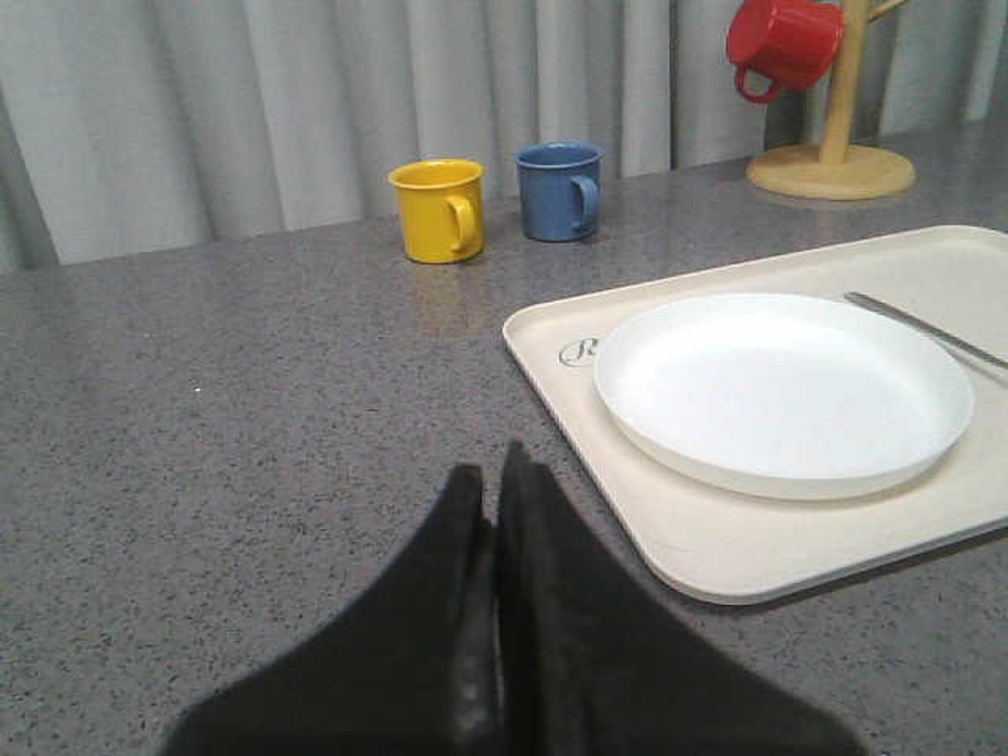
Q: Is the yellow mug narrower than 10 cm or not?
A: yes
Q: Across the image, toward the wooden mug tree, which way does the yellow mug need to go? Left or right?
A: right
